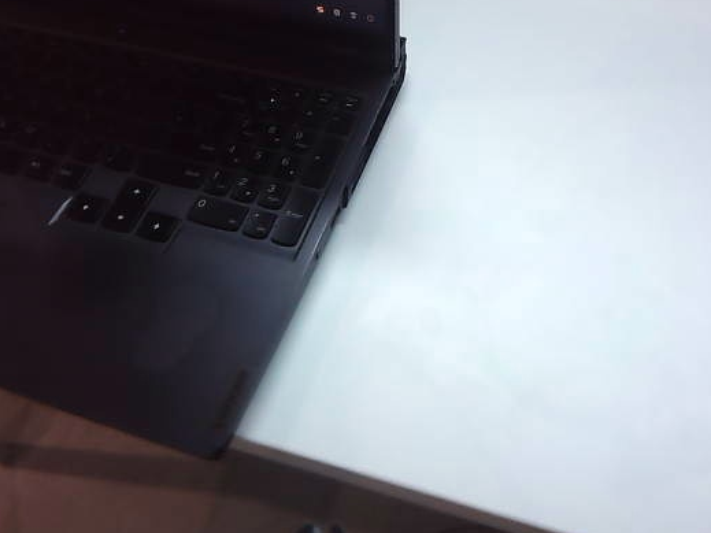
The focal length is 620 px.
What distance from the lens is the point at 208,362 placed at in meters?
0.273

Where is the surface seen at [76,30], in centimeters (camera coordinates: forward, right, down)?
(40.2, -17.4, -14.7)

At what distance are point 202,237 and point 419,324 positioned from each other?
0.375 feet

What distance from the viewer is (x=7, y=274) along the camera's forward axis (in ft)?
1.012

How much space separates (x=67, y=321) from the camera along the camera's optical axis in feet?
0.955

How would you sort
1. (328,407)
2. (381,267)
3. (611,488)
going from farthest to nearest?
(381,267) > (328,407) > (611,488)

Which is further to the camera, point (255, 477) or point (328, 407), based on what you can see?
point (255, 477)

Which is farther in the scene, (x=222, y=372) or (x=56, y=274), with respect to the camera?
(x=56, y=274)

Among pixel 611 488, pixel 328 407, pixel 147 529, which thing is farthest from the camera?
pixel 147 529

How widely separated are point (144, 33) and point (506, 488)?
333mm

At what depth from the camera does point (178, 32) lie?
390mm

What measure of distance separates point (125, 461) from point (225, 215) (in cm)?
86.2

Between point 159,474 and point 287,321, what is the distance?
84.8 cm

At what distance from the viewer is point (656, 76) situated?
36.9 centimetres

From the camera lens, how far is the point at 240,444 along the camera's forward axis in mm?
275

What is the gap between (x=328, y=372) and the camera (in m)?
0.289

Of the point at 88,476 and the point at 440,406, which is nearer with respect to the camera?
the point at 440,406

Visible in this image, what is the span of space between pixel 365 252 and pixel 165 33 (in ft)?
0.636

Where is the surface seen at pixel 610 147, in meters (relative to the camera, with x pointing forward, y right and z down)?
(0.345, 0.142, -0.066)

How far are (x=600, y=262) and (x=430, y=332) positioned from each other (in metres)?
0.093

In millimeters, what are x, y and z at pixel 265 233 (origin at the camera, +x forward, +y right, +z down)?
(304, -44, -16)

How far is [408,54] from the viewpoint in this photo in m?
0.399

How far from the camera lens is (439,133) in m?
0.361
